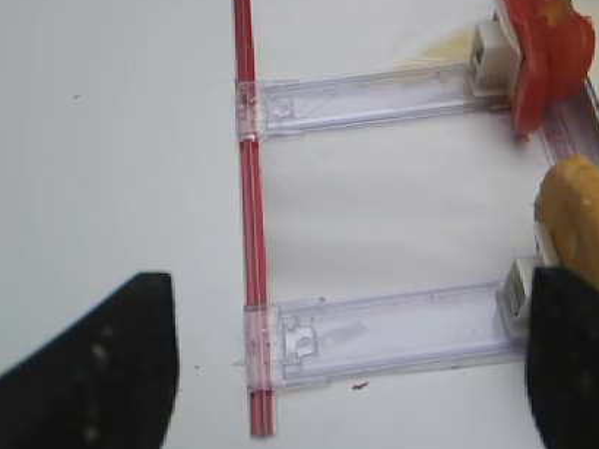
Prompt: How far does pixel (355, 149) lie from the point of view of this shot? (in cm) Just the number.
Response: 36.4

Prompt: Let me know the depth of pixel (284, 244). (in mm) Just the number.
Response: 344

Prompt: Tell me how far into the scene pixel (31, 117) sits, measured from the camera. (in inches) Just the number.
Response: 15.2

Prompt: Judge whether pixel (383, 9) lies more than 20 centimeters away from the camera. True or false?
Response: True.

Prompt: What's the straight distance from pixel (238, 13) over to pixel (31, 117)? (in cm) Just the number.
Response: 12.6

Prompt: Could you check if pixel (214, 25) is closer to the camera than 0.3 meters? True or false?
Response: False.

